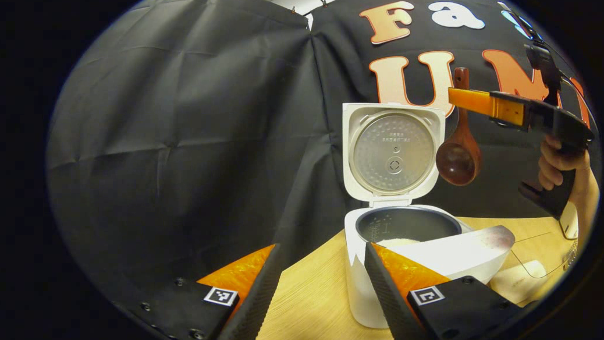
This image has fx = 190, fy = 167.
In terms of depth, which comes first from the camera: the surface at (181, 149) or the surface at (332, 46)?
The surface at (181, 149), I think.
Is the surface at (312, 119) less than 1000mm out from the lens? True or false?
true
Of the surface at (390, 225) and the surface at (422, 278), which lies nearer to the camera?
The surface at (422, 278) is in front.
